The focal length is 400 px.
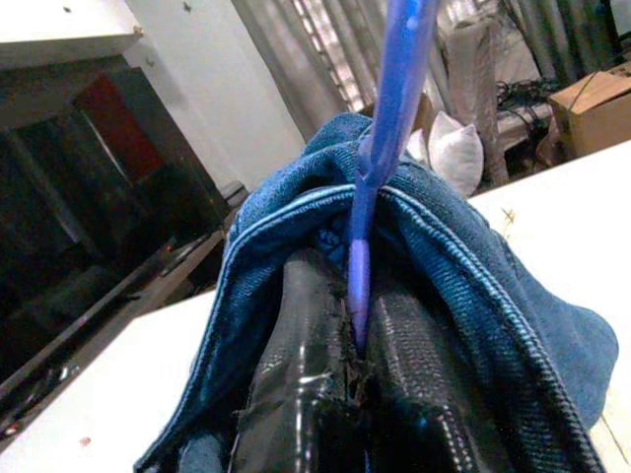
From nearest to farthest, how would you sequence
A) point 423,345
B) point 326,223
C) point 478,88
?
point 423,345 → point 326,223 → point 478,88

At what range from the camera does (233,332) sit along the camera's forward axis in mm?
100

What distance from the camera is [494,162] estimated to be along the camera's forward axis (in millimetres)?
1144

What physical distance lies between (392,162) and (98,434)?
65.0 cm

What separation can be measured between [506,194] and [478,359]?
563 mm

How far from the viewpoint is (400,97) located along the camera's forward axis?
0.06 m

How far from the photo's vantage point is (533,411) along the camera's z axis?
0.202 feet

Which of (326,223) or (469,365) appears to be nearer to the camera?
(469,365)

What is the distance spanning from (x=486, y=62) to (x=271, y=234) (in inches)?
47.60

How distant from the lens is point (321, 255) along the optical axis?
91mm

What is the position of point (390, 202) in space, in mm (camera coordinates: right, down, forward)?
(15, -6, 79)

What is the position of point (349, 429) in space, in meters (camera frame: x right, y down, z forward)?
(0.005, 0.027, 0.056)

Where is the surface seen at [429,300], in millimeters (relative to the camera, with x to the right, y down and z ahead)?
(21, 12, 74)

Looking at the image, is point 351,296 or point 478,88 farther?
point 478,88

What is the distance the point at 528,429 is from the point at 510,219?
492mm

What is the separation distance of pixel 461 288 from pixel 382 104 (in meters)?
0.03

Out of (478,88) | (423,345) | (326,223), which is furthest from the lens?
(478,88)

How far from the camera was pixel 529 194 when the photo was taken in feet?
1.75

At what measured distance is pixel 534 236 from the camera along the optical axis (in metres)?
0.45

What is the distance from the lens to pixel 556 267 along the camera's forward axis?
387 mm

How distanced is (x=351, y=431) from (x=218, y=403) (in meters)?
0.06

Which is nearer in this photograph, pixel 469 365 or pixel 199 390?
pixel 469 365

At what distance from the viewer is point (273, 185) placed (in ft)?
0.34
